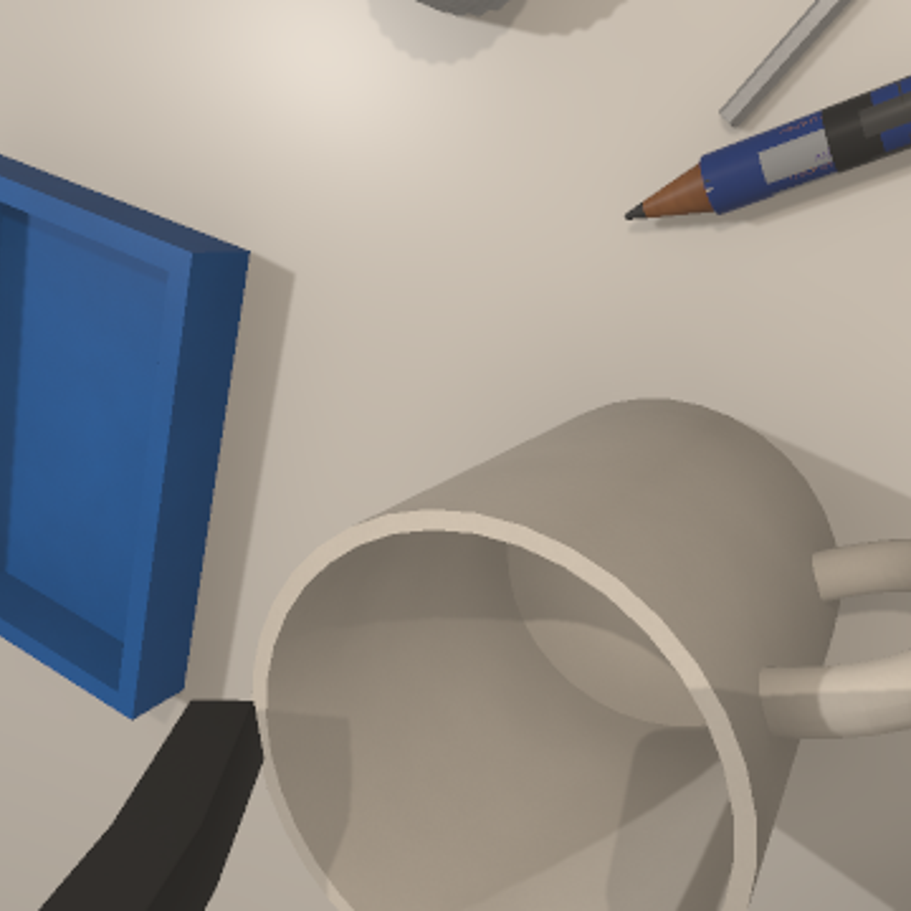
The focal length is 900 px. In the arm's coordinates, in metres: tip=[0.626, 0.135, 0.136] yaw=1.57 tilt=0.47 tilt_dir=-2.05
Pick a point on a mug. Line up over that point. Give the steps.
Mug: at (557, 707)
Spot straight below the gripper: (731, 553)
Offset right in the image ≈ -0.038 m
Offset up in the image ≈ -0.042 m
Image right, in the arm's axes = (cos(yaw), sin(yaw)) = (cos(1.57), sin(1.57)) = (0.001, 1.000)
Image up, in the arm's axes = (-sin(yaw), cos(yaw)) = (-1.000, 0.001)
Move = offset right × image right + offset up × image up = -0.038 × (0.001, 1.000) + (-0.042) × (-1.000, 0.001) = (0.042, -0.038) m
Goal = tip + move = (0.626, 0.135) + (0.042, -0.038) = (0.668, 0.097) m
Distance to move = √(0.042² + (-0.038)²) = 0.057 m
Lined up already (within 0.02 m)? 0.057 ≥ 0.02, so no
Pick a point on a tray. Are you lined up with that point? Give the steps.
Tray: at (72, 418)
Spot straight below the gripper: (731, 553)
Offset right in the image ≈ -0.214 m
Offset up in the image ≈ 0.014 m
Image right, in the arm's axes = (cos(yaw), sin(yaw)) = (cos(1.57), sin(1.57)) = (0.001, 1.000)
Image up, in the arm's axes = (-sin(yaw), cos(yaw)) = (-1.000, 0.001)
Move = offset right × image right + offset up × image up = -0.214 × (0.001, 1.000) + 0.014 × (-1.000, 0.001) = (-0.014, -0.214) m
Goal = tip + move = (0.626, 0.135) + (-0.014, -0.214) = (0.612, -0.079) m
Distance to move = √((-0.014)² + (-0.214)²) = 0.214 m
Lined up (within 0.02 m)? 0.214 ≥ 0.02, so no
